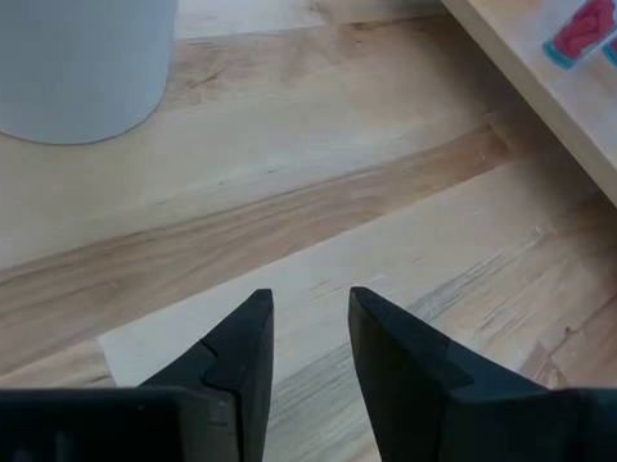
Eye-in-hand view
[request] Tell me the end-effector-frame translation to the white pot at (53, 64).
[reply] 3.1 in left; 2.4 in up; 1.7 in forward.
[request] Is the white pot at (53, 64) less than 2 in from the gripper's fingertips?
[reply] No.
